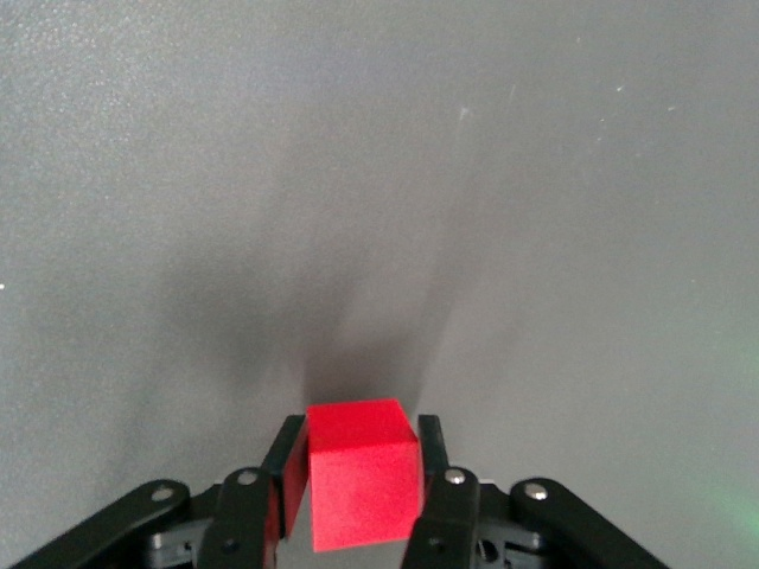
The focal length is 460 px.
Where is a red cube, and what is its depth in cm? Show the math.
Position in the image: (364, 456)
Edge pixels: (363, 401), (369, 544)
Size in pixels = √((369 - 363)² + (544 - 401)²) = 143 px
Real size ≈ 4.6 cm
Depth = focal length × real size / size in pixels = 460 × 4.6 / 143 = 14.8 cm
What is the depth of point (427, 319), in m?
0.194
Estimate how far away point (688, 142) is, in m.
0.240
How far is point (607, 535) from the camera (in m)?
0.093
